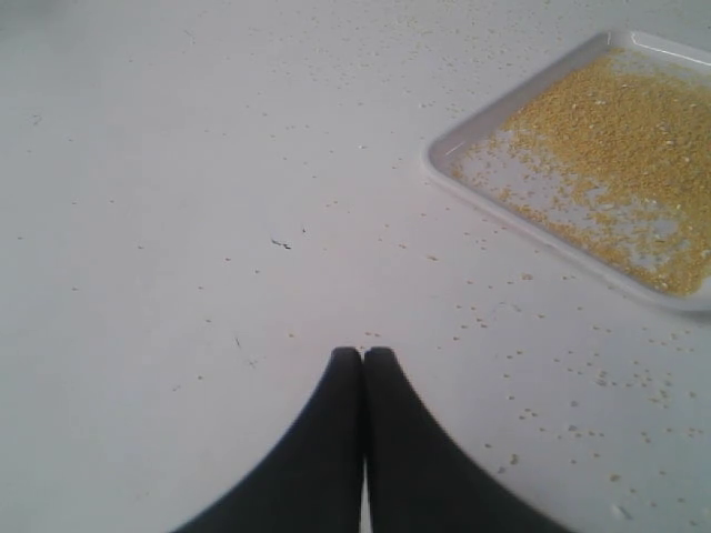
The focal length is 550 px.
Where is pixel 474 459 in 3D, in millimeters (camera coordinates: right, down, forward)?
(50, 90, 228)

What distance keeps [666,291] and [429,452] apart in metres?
0.253

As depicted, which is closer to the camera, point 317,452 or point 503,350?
point 317,452

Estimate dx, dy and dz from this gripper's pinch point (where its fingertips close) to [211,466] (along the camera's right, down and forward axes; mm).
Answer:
(-62, 63, 113)

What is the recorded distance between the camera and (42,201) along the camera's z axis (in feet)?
1.197

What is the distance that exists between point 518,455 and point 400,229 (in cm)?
14.4

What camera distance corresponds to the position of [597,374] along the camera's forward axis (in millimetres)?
253

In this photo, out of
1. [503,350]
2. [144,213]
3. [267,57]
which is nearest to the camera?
[503,350]

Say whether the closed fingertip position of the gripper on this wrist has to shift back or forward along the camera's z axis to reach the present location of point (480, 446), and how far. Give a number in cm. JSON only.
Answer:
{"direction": "forward", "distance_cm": 11.2}

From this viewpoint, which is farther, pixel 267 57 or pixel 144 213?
pixel 267 57

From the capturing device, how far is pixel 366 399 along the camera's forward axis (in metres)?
0.093

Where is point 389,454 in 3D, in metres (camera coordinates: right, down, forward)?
(0.005, 0.030, 0.077)

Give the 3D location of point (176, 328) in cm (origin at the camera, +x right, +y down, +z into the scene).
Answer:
(-9.2, 4.5, 28.5)

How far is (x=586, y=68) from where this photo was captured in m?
0.438

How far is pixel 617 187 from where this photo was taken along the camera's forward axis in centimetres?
33.6

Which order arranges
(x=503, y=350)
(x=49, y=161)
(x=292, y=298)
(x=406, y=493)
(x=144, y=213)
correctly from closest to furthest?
(x=406, y=493) → (x=503, y=350) → (x=292, y=298) → (x=144, y=213) → (x=49, y=161)

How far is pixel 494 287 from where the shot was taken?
292 mm

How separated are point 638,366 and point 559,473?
6.8cm

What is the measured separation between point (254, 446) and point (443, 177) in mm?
201

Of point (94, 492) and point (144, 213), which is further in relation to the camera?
point (144, 213)

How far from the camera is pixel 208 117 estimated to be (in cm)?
42.7

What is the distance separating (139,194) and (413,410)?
320 mm

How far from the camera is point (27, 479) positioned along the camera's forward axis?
23.4cm

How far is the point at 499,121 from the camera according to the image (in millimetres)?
393

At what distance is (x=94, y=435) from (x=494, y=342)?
189mm

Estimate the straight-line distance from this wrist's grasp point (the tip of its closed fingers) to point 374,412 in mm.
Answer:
31

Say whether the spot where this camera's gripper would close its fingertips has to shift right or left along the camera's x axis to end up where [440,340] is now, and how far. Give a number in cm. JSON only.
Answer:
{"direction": "right", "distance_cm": 4.1}
